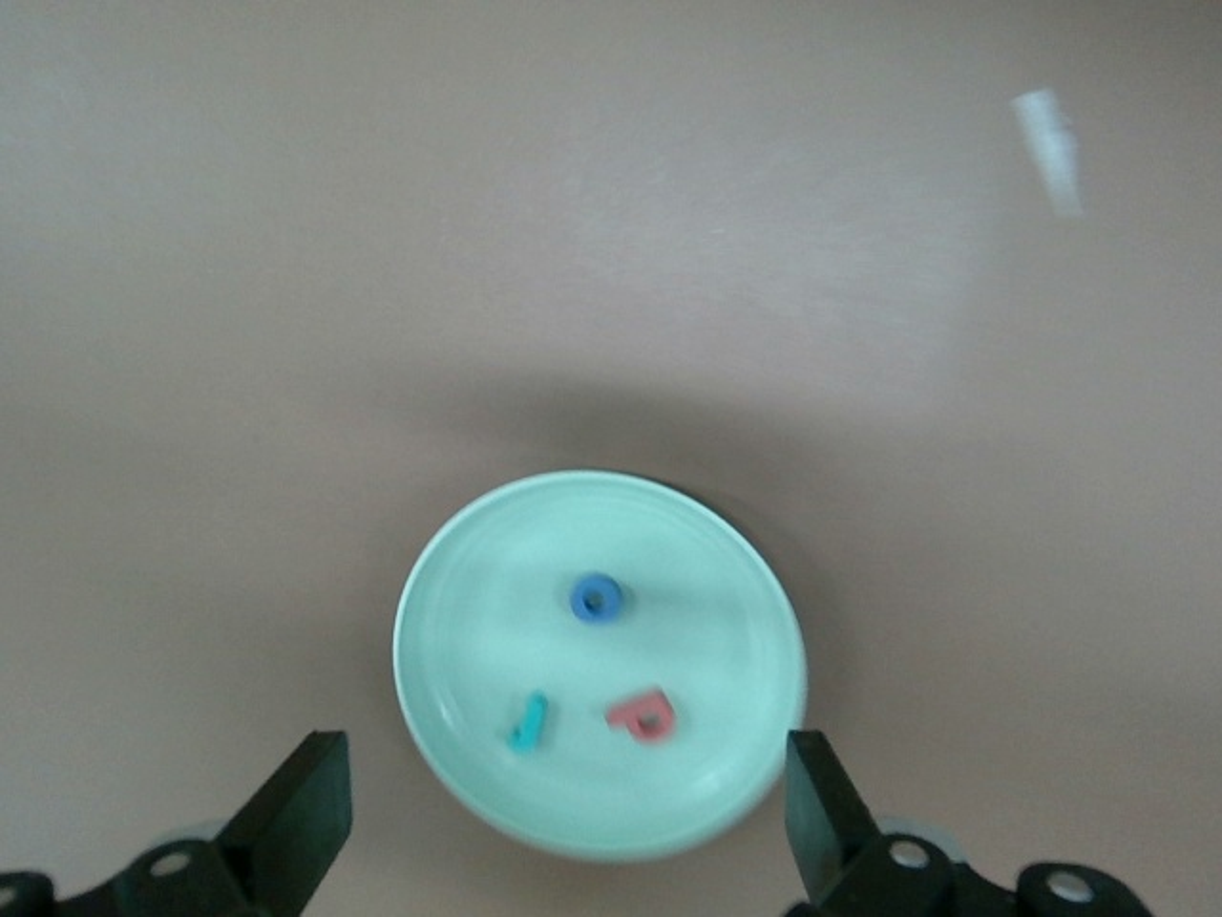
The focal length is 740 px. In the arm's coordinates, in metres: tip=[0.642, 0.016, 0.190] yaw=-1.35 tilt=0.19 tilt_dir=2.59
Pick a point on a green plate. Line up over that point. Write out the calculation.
Green plate: at (489, 635)
Spot straight below the gripper: (647, 510)
Error right in the picture ≈ -0.080 m
Error up in the picture ≈ -0.065 m
Picture right, in the arm's axes = (cos(yaw), sin(yaw)) = (cos(-1.35), sin(-1.35)) = (0.219, -0.976)
Picture up, in the arm's axes = (-sin(yaw), cos(yaw)) = (0.976, 0.219)
Move = error right × picture right + error up × picture up = -0.080 × (0.219, -0.976) + (-0.065) × (0.976, 0.219) = (-0.081, 0.064) m
New position = tip + move = (0.642, 0.016) + (-0.081, 0.064) = (0.561, 0.080) m
Length of the move = √((-0.081)² + 0.064²) = 0.103 m
Lined up to begin with (within 0.02 m)? 0.103 ≥ 0.02, so no
